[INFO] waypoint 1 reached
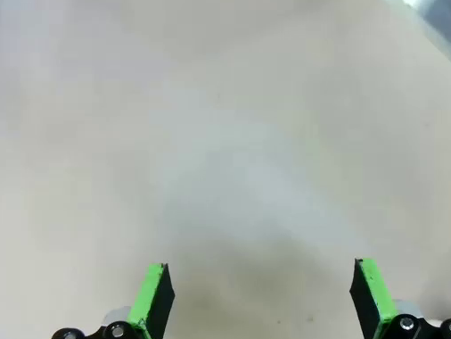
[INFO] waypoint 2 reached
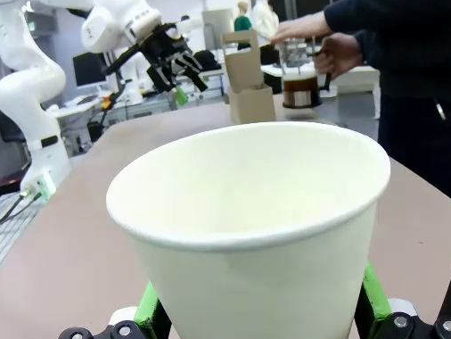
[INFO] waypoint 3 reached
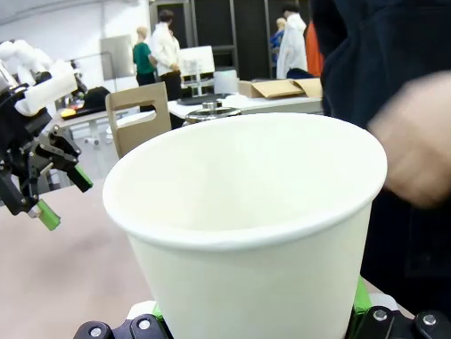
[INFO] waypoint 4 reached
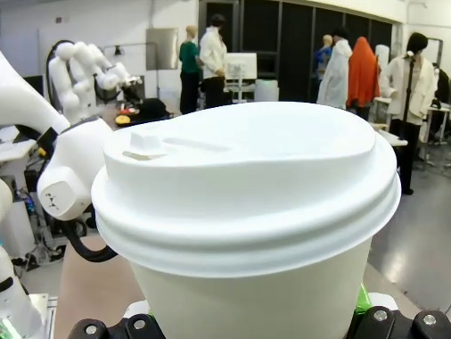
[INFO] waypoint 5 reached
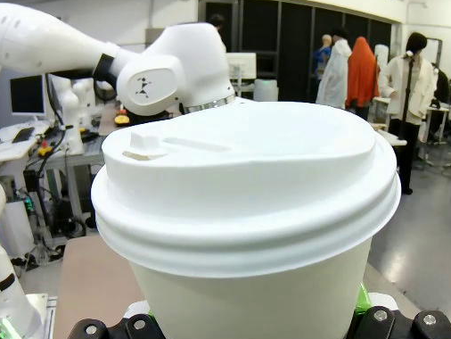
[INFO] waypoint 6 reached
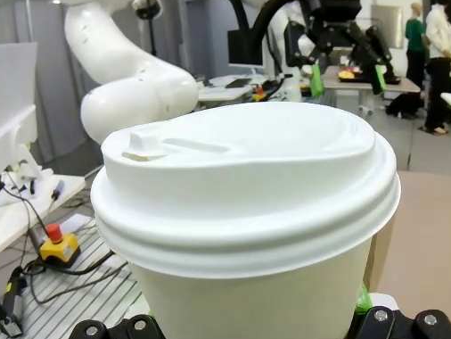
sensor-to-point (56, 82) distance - 356.9 centimeters
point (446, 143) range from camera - 296.5 centimeters
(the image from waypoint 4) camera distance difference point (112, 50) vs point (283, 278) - 562.1 centimeters
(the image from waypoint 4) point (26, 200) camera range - 204.6 centimeters
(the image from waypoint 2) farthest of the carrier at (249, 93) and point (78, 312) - The carrier at (249, 93)
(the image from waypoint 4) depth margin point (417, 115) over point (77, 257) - 187.3 centimeters
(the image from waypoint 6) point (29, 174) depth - 96.3 centimeters
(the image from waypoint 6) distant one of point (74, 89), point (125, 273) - Point (74, 89)
